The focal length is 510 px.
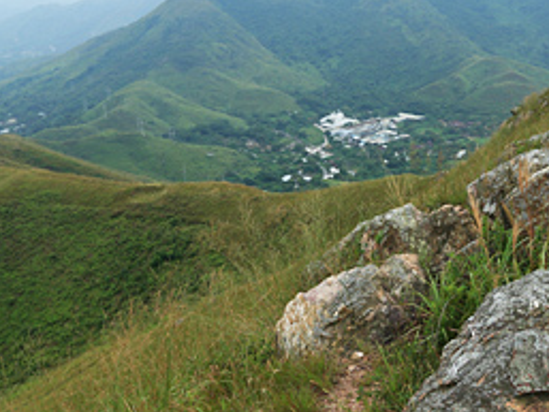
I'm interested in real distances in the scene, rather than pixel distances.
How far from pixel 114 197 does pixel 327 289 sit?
266 feet

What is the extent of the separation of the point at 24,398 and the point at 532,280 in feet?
26.9

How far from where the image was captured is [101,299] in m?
61.6

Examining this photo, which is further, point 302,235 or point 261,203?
point 261,203

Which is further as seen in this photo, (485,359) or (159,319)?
(159,319)

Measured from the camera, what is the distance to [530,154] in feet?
19.6

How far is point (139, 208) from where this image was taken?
78.9 metres

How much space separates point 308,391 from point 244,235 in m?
7.37

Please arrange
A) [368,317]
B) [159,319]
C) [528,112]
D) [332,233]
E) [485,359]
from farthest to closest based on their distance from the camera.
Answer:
[528,112] → [332,233] → [159,319] → [368,317] → [485,359]

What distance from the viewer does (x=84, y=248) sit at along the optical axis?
73355 mm

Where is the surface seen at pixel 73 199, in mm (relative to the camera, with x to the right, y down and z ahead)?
(-29044, -1514, 86005)

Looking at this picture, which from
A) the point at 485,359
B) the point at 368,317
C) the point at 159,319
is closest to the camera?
the point at 485,359

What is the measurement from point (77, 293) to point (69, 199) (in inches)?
1008

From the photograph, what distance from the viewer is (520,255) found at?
16.8 feet

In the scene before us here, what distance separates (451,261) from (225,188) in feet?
242

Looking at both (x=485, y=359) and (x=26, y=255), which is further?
(x=26, y=255)

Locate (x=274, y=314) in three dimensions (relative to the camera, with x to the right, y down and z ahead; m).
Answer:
(0.09, 1.36, 6.80)

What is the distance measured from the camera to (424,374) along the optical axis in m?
4.40

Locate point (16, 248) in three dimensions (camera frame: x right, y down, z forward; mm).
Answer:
(-32966, 5136, 77648)

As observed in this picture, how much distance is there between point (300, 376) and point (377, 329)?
3.16ft

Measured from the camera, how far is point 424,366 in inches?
178

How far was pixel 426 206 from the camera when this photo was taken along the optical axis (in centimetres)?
821

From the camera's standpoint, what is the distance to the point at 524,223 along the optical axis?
5.31 meters
